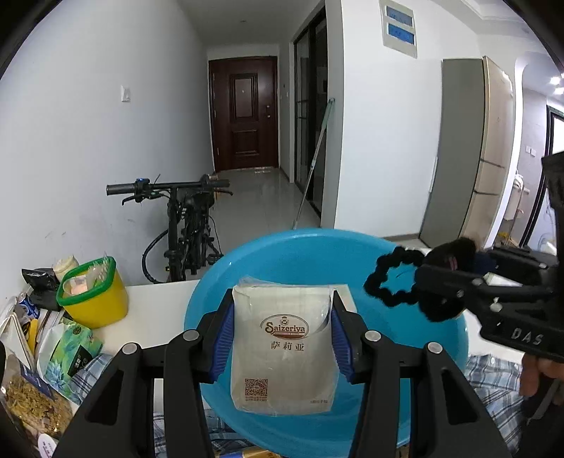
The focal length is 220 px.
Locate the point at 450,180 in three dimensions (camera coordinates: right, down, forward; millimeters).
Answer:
(1361, -464, 1304)

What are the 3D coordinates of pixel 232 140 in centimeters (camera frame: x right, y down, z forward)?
(-88.6, -176.2, 357.0)

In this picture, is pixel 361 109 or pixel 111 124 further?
pixel 361 109

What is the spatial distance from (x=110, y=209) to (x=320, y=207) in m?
1.98

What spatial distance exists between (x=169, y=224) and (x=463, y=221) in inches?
74.45

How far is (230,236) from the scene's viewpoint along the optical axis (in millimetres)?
1990

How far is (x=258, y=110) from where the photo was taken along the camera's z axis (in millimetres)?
3346

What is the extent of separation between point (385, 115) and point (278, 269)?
1.45m

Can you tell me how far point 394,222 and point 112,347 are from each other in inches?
77.22

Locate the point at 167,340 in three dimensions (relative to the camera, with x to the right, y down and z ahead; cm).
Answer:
(-17.9, 16.3, 28.2)

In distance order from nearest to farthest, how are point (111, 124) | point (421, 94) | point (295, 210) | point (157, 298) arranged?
point (157, 298), point (111, 124), point (421, 94), point (295, 210)

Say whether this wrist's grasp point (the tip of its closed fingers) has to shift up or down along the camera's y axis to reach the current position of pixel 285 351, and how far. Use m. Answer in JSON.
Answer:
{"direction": "down", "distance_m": 0.023}

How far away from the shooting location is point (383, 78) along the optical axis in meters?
1.06

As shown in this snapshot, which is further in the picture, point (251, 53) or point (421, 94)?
point (251, 53)

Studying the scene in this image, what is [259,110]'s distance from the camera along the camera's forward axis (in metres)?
3.34

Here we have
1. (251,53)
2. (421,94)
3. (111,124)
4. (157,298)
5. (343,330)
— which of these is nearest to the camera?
(343,330)

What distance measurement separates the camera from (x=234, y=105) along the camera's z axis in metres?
3.23

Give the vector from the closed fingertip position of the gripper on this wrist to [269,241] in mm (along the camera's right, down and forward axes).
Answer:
(-18, -30, 220)

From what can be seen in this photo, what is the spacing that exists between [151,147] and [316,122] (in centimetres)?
178.5

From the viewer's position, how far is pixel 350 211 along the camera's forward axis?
1593 millimetres

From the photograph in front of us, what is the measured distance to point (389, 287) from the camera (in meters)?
0.18

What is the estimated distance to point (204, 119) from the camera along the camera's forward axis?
112.96 inches

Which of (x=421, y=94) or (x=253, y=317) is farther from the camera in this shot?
(x=421, y=94)

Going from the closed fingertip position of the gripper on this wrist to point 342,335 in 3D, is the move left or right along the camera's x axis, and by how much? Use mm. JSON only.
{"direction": "right", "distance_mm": 27}

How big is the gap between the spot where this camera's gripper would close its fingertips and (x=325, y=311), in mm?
35

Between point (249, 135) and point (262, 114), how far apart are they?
45.5cm

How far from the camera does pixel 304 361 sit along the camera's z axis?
9.9 centimetres
